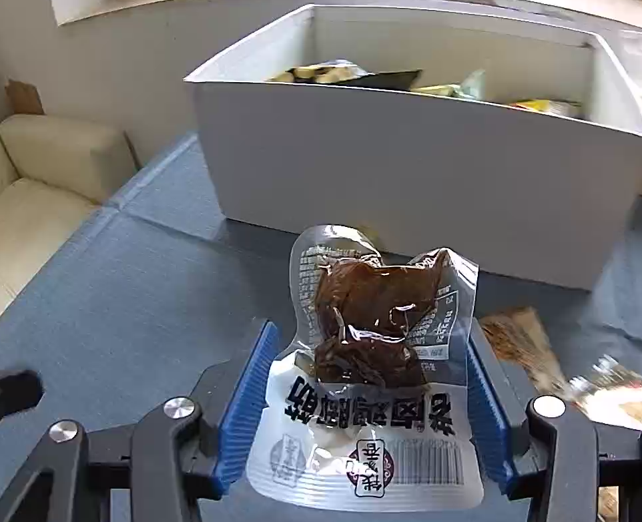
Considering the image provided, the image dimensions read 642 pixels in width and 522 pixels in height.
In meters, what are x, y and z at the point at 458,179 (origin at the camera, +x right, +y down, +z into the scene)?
(0.075, -0.044, 0.213)

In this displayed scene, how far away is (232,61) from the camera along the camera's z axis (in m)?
0.281

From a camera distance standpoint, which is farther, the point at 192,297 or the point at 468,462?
the point at 192,297

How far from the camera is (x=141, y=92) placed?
67.5cm

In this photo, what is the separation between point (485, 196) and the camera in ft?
0.702

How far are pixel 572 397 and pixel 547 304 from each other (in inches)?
2.91

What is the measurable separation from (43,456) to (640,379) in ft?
0.830

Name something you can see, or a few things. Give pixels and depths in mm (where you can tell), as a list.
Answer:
- white box (422,189): 228 mm
- clear vacuum-sealed snack pouch (368,362)

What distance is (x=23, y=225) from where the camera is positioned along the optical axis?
0.808 meters

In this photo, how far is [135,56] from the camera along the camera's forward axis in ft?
2.021

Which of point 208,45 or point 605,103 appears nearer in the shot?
point 605,103

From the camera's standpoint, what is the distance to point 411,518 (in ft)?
0.540

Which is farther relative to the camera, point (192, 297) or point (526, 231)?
point (192, 297)

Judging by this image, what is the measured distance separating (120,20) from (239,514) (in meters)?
0.743

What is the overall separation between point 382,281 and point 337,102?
12.3 cm

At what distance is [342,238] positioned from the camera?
14.0 cm

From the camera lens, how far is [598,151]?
165mm

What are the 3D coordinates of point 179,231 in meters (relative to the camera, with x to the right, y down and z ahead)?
(-0.117, -0.023, 0.324)
